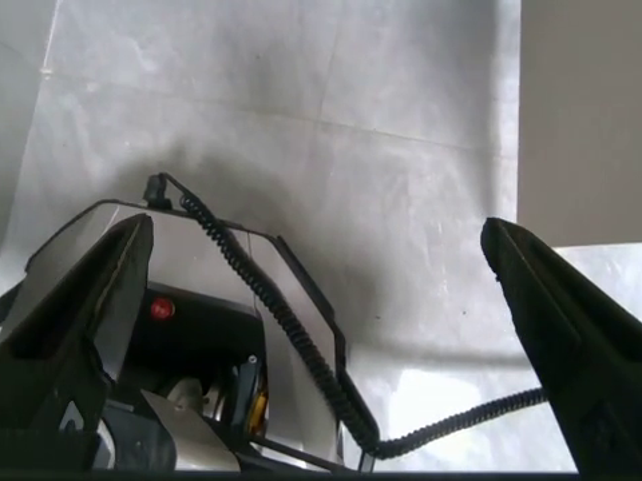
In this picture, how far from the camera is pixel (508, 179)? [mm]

746

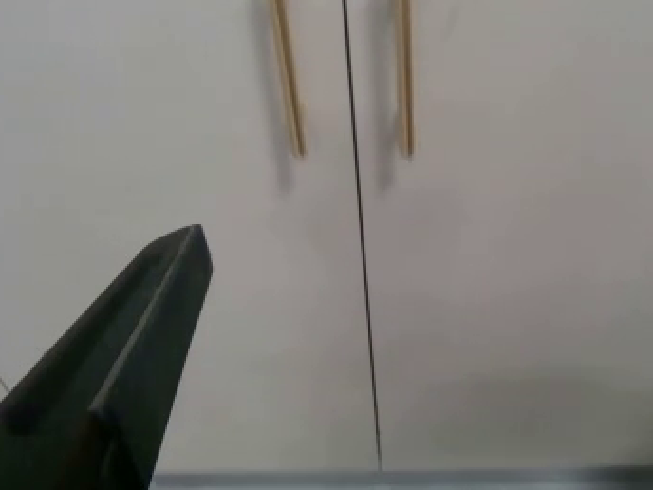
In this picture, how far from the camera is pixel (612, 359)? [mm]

602

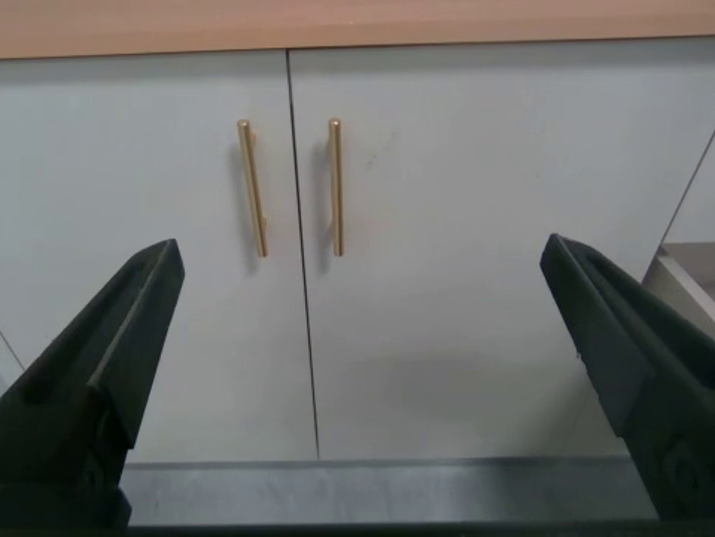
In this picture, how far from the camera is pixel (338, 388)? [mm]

686

